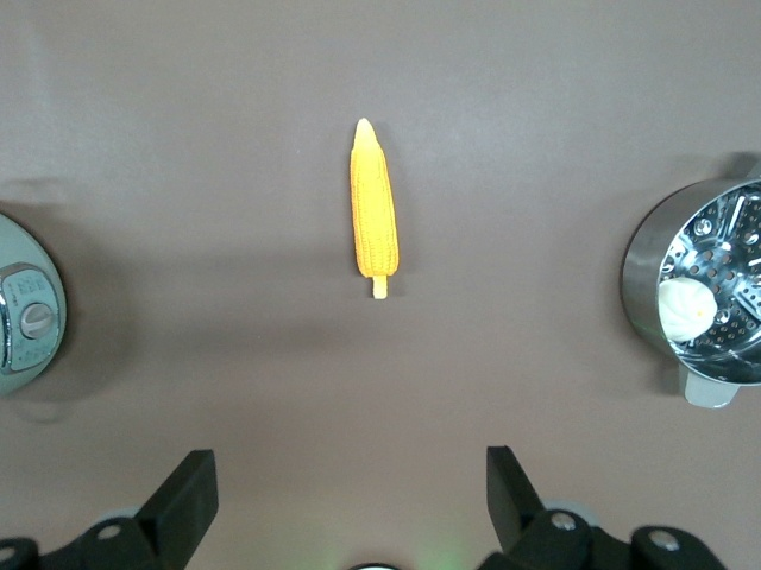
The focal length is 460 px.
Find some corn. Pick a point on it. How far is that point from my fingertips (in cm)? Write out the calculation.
Where the fingertips would meet: at (353, 454), depth ≈ 16.4 cm
Corn: at (376, 244), depth ≈ 52.6 cm
Ahead = object depth − fingertip depth = 52.6 − 16.4 = 36.2 cm
Right of the fingertips ≈ 0.3 cm
Down from the fingertips ≈ -10.9 cm
Distance = √(ahead² + right² + down²) = √(36.2² + 0.3² + (-10.9)²) = 37.8 cm
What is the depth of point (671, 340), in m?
0.579
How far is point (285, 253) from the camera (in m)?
0.577
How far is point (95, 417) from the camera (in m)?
0.625
